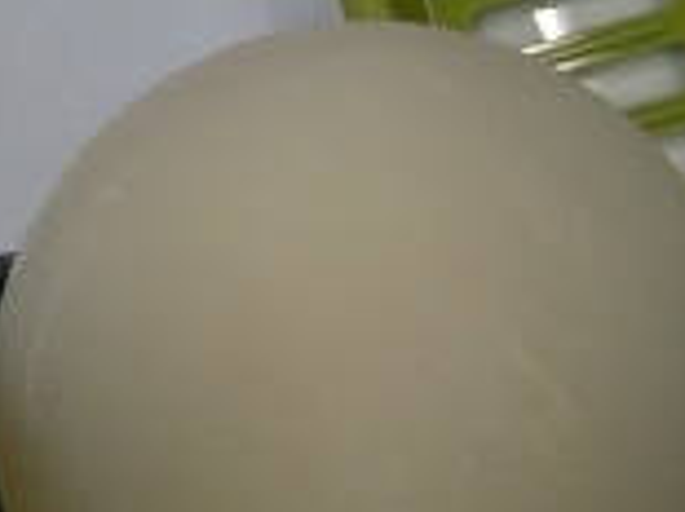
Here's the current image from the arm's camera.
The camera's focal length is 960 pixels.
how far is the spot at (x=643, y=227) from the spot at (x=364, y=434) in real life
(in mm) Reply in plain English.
distance from the spot at (x=364, y=434) to the spot at (x=643, y=227) is roughly 27 millimetres
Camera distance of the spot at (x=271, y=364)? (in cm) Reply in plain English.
Along the camera's viewing axis, the spot at (x=271, y=364) is 7.0 centimetres out.
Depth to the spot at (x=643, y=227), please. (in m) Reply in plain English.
From where the picture was taken, the spot at (x=643, y=227) is about 0.077 metres away.
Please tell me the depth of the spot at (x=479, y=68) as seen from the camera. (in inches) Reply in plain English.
The camera sees the spot at (x=479, y=68) at a depth of 3.0 inches.
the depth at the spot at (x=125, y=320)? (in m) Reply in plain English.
The z-distance from the camera to the spot at (x=125, y=320) is 0.071 metres.
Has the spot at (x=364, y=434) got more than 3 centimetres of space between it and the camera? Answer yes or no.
yes
